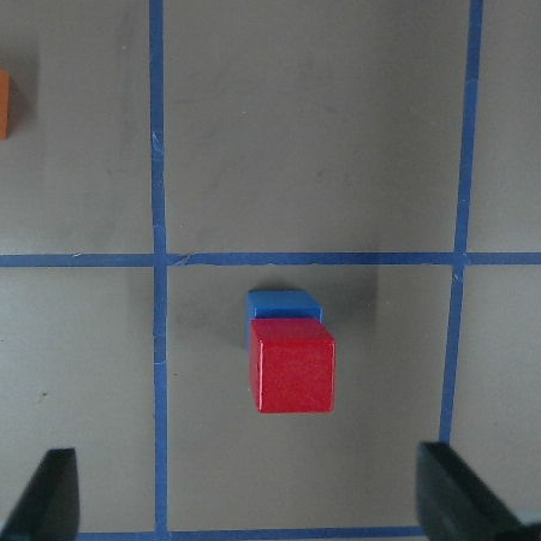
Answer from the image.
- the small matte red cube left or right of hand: Right.
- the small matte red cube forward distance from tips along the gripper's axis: 7 inches.
